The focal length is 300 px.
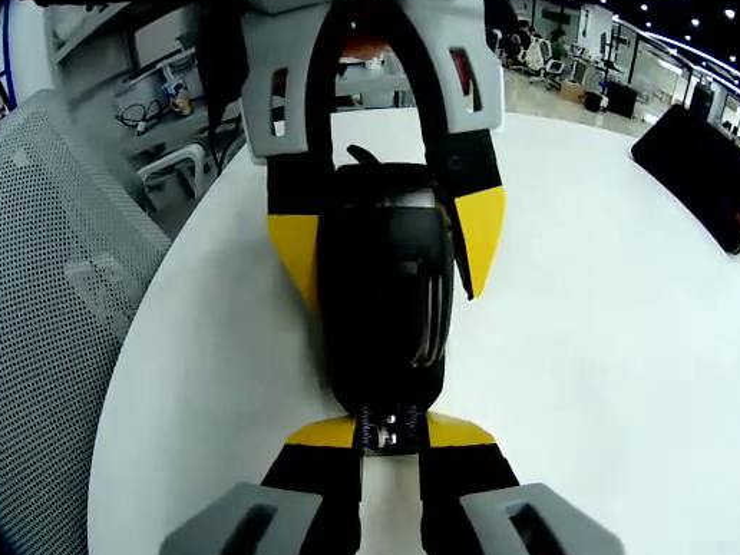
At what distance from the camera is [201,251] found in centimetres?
21.0

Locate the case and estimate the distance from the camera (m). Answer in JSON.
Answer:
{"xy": [385, 281], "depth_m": 0.086}

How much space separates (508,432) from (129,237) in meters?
0.287

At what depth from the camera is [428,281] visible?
0.085m

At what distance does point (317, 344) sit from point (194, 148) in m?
1.045

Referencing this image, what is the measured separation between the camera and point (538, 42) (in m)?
3.007

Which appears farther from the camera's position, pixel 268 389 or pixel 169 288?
pixel 169 288

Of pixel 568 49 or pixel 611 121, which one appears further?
pixel 568 49

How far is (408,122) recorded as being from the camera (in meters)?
0.350

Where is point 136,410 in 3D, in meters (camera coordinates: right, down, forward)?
(-0.135, 0.077, 0.124)

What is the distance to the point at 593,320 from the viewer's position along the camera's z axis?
0.475 feet

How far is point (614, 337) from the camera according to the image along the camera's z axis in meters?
0.135

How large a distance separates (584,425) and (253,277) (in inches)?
8.17

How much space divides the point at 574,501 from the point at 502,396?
0.216 feet

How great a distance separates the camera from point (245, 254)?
203mm

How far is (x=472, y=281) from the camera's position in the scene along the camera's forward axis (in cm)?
12.0

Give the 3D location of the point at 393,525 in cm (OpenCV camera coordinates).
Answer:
(0.8, 9.9, 9.1)

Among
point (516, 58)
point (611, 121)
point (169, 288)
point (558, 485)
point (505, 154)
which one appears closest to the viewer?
point (558, 485)
